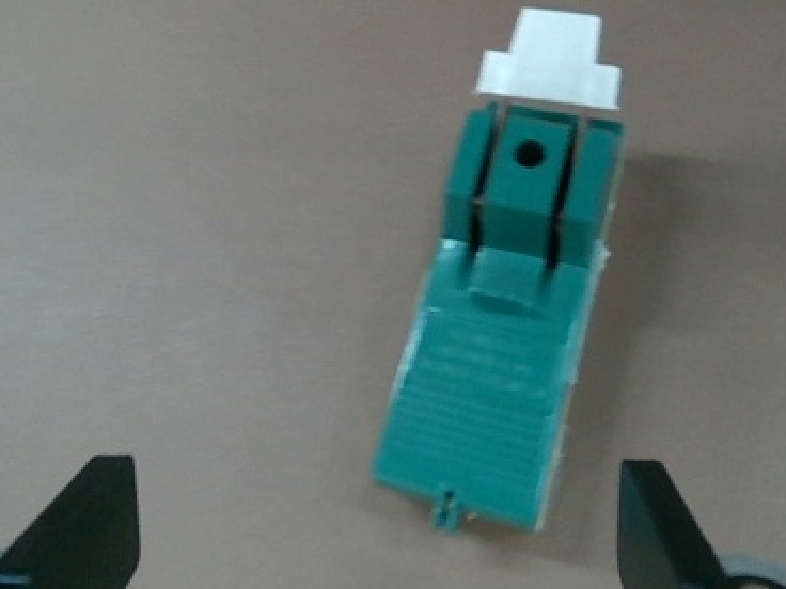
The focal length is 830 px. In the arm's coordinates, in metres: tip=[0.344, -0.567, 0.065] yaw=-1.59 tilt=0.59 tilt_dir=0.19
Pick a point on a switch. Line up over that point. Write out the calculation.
Switch: at (511, 293)
Going straight down, the gripper lands at: (432, 540)
Gap right in the image ≈ 0.028 m
Gap up in the image ≈ 0.059 m
Image right, in the arm's axes = (cos(yaw), sin(yaw)) = (cos(-1.59), sin(-1.59)) = (-0.019, -1.000)
Image up, in the arm's axes = (-sin(yaw), cos(yaw)) = (1.000, -0.019)
Move = gap right × image right + gap up × image up = 0.028 × (-0.019, -1.000) + 0.059 × (1.000, -0.019) = (0.058, -0.029) m
New position = tip + move = (0.344, -0.567) + (0.058, -0.029) = (0.402, -0.596) m
Length of the move = √(0.058² + (-0.029)²) = 0.065 m
Lined up to begin with (within 0.02 m)? 0.065 ≥ 0.02, so no
